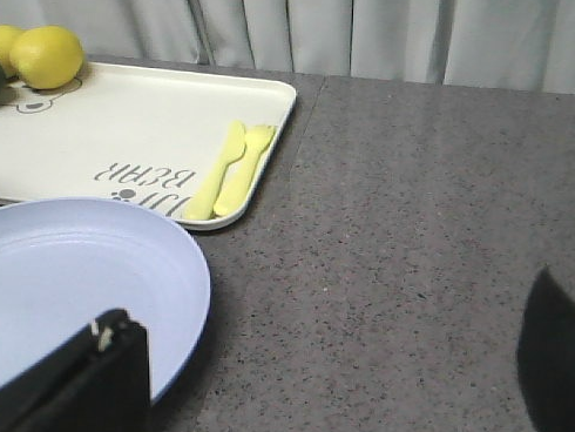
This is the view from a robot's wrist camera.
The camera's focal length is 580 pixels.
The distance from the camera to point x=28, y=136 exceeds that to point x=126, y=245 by 13.9 cm.
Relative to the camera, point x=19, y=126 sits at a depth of 59.3 cm.
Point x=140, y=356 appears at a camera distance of 11.6 cm.
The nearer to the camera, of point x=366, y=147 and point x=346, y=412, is point x=346, y=412.
